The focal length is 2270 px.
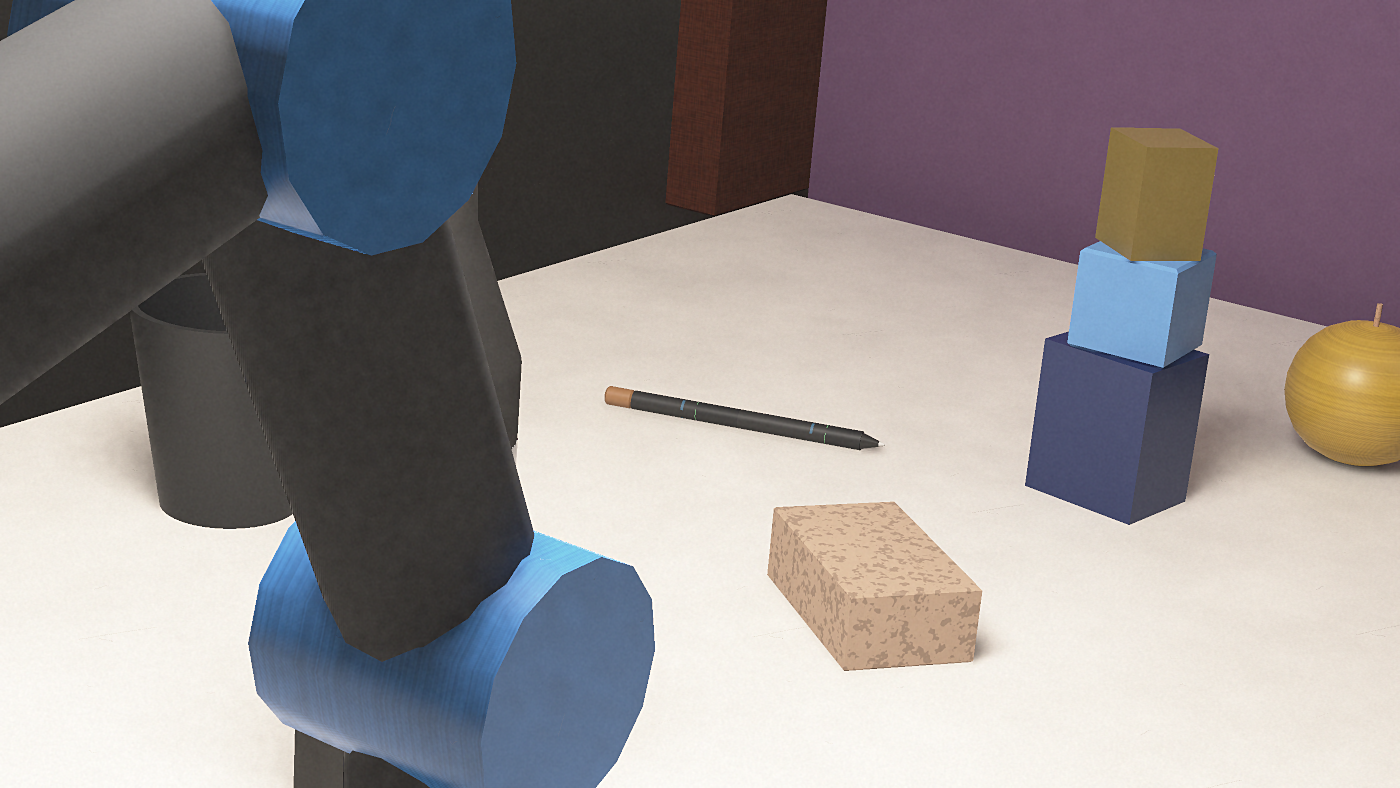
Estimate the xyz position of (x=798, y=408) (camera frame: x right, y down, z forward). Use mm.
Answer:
(45, 7, 1027)

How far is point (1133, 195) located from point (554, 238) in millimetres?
2900

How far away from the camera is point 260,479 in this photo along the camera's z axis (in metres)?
0.844

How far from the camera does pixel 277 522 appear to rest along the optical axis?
85.8cm

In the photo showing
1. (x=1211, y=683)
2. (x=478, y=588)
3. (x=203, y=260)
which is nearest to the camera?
(x=203, y=260)

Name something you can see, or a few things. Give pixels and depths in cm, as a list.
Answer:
- block [1114, 430]: 92.1 cm

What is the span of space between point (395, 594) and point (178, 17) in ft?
0.454

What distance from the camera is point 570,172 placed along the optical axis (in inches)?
165.04

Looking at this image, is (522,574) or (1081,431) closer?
(522,574)

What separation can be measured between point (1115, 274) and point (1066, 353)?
0.135 ft

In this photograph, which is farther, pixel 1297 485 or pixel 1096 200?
pixel 1096 200

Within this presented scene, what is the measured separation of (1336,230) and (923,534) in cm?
51.8

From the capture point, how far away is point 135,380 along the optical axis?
2.962m

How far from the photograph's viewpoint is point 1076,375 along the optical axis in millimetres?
929

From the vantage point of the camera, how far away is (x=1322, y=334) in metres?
1.006

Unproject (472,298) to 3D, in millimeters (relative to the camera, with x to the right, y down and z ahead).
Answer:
(-61, -26, 609)

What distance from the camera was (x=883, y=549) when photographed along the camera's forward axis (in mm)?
808

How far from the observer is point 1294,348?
117.6 cm
